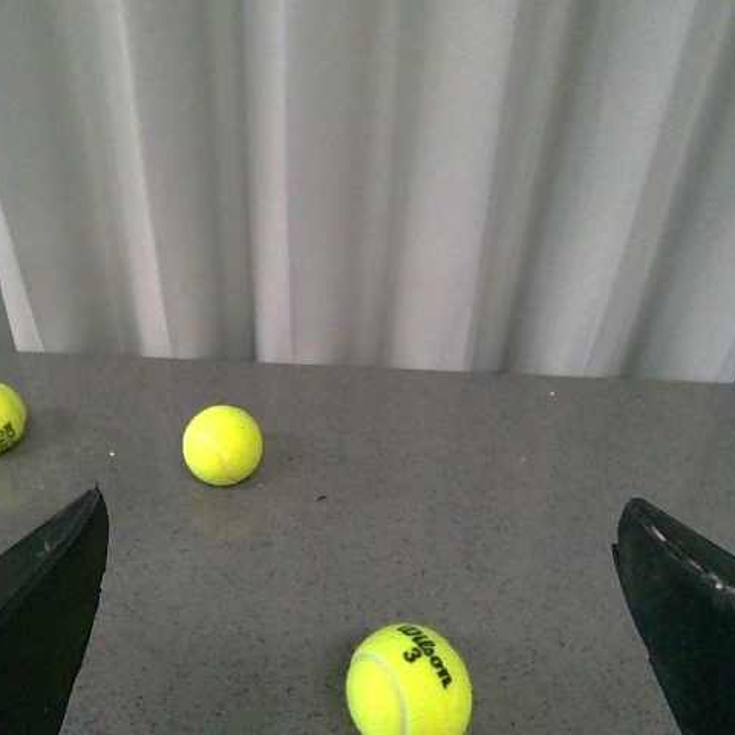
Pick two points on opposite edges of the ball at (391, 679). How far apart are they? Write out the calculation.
Physical size ≈ 6.5 cm
Opposite edges: (346, 679), (469, 679)
Size in the image = 469 - 346 = 123 px
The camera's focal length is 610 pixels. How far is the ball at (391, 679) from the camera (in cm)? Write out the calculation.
Distance from the camera = focal length * physical size / size in the image = 610 * 6.5 / 123 = 32.2 cm
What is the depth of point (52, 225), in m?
0.661
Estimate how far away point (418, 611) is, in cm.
41.7
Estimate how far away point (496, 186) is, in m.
0.604
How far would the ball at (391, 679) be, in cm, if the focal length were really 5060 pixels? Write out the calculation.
Distance from the camera = focal length * physical size / size in the image = 5060 * 6.5 / 123 = 267.4 cm
